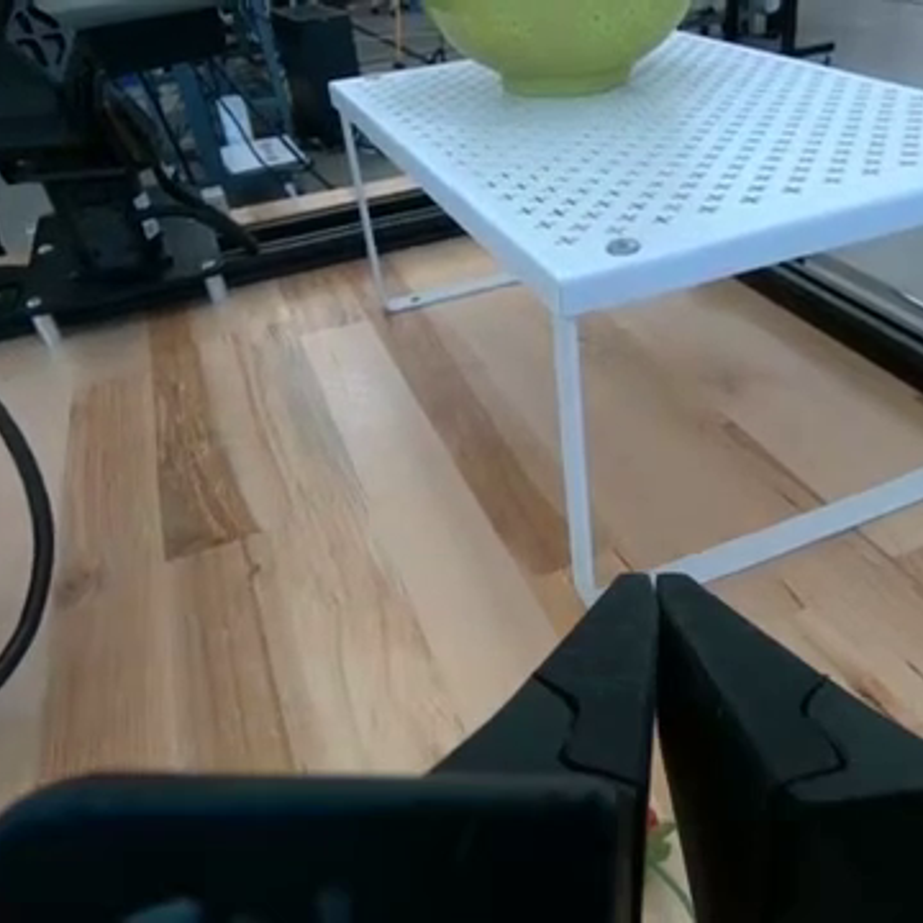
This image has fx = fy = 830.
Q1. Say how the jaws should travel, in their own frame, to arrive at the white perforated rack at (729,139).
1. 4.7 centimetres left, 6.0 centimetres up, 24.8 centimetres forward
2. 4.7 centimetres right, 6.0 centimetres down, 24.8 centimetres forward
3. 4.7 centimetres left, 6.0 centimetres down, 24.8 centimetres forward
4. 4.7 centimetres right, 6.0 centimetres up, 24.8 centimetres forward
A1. 4

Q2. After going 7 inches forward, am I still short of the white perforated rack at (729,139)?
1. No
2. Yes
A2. 2

